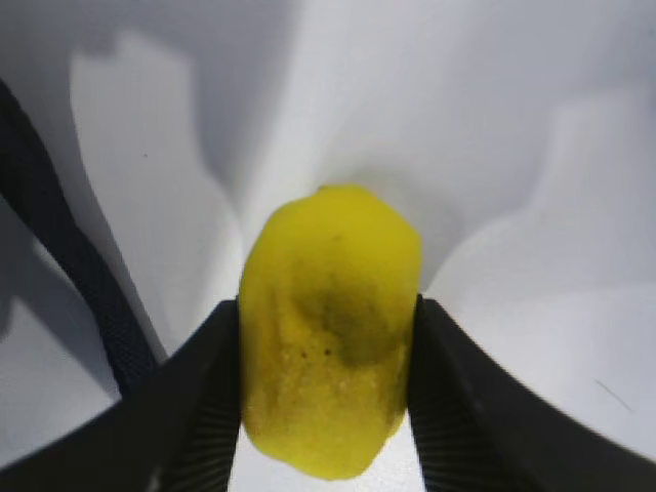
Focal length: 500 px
Q1. Point to a lemon, then give the depth in inches.
A1. (329, 329), 3.9 inches

Q2. Depth of the surface at (108, 318) from the viewer? Report lengths in inches.
A2. 5.7

Q3. Is the surface at (54, 112) out past 4 inches from the camera? Return a boolean.
A3. true

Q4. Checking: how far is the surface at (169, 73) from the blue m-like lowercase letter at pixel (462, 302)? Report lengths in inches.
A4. no blue m-like lowercase letter in this image

